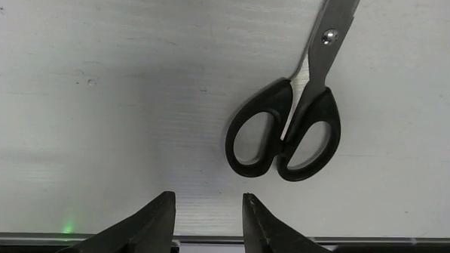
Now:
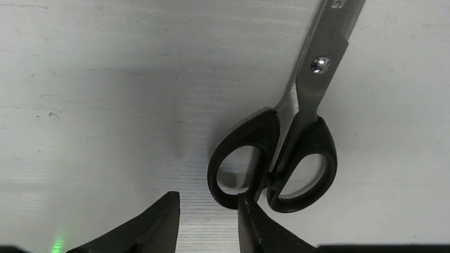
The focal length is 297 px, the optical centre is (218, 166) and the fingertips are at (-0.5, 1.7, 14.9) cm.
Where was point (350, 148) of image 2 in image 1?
[352, 119]
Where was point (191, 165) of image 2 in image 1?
[211, 133]
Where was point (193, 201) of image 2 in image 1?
[208, 172]
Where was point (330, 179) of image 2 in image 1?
[333, 148]
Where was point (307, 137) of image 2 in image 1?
[315, 104]
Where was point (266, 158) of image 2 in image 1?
[278, 126]
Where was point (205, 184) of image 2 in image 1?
[222, 153]
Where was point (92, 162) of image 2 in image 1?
[119, 132]
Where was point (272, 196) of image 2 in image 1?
[282, 164]
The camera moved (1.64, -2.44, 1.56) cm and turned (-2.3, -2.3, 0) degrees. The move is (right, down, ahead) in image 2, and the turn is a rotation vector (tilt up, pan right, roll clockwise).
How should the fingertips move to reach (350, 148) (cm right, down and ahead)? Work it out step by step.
Match in image 1: (352, 119)
Lens distortion: small
With the camera's turn undone = (352, 119) rotated by (2.3, 2.3, 0) degrees = (368, 106)
Parallax in y = 106 − 148 = -42 px
Pixels from centre = 106 − 166 = -60 px
Depth = (focal length × move down − pixels from centre × move ahead) / parallax = (297 × (-2.44) − (-60) × 1.56) / (-42) = (-724.68 − (-93.6)) / (-42) = -631.08 / (-42) = 15.0 cm
Right of the camera = (x − centre x) × depth / focal length = (350 − 218) × 15.0 / 297 = 6.7 cm
Down from the camera = (y − centre y) × depth / focal length = (148 − 166) × 15.0 / 297 = -0.9 cm
From the fingertips = (right, down, depth) − fingertips = (6.7, -0.9, 15.0) − (-0.5, 1.7, 14.9) = (7.2, -2.6, 0.1) cm
If I closed now, would that point be between the fingertips? no
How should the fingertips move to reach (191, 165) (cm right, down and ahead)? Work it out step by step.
Match in image 1: (211, 133)
Lens distortion: small
With the camera's turn undone = (211, 133) rotated by (2.3, 2.3, 0) degrees = (223, 121)
Parallax in y = 121 − 165 = -44 px
Pixels from centre = 121 − 166 = -45 px
Depth = (focal length × move down − pixels from centre × move ahead) / parallax = (297 × (-2.44) − (-45) × 1.56) / (-44) = (-724.68 − (-70.2)) / (-44) = -654.48 / (-44) = 14.9 cm
Right of the camera = (x − centre x) × depth / focal length = (191 − 218) × 14.9 / 297 = -1.4 cm
Down from the camera = (y − centre y) × depth / focal length = (165 − 166) × 14.9 / 297 = -0.1 cm
From the fingertips = (right, down, depth) − fingertips = (-1.4, -0.1, 14.9) − (-0.5, 1.7, 14.9) = (-0.9, -1.8, 0.0) cm
If I closed now, would that point be between the fingertips? maybe
